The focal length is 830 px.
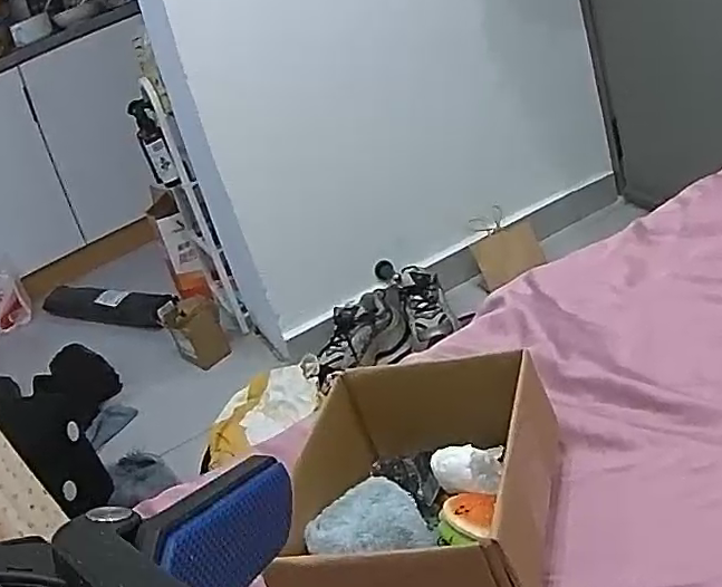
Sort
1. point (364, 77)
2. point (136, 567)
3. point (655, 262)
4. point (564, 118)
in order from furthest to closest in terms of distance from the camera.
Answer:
point (564, 118)
point (364, 77)
point (655, 262)
point (136, 567)

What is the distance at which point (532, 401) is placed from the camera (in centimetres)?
53.4

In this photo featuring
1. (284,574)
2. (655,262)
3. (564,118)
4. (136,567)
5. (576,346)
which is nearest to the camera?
(136,567)

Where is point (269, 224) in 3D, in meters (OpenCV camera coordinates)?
(-0.179, -0.130, 1.602)

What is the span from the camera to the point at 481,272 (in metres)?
1.72

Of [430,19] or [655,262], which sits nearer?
[655,262]

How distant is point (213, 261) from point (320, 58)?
63.0cm

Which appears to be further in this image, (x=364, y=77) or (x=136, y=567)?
(x=364, y=77)

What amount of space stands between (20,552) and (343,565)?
1.198 feet

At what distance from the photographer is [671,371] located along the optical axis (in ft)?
1.99

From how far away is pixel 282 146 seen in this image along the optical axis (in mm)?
1566

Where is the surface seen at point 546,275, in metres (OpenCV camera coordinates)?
(0.180, -0.018, 0.796)

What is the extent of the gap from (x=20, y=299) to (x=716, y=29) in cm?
201.9

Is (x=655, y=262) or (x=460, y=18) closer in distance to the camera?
(x=655, y=262)

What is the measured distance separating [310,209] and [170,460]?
555 millimetres

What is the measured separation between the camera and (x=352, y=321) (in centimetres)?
157.5

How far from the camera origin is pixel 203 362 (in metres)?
1.79

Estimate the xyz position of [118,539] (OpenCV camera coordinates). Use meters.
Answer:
(-0.028, 0.027, 0.089)

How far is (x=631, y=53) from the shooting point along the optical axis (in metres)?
1.67

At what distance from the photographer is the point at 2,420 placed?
1398 millimetres

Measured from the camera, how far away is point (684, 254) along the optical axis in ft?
2.43

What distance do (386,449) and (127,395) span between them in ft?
4.27

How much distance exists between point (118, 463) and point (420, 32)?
1.03 meters
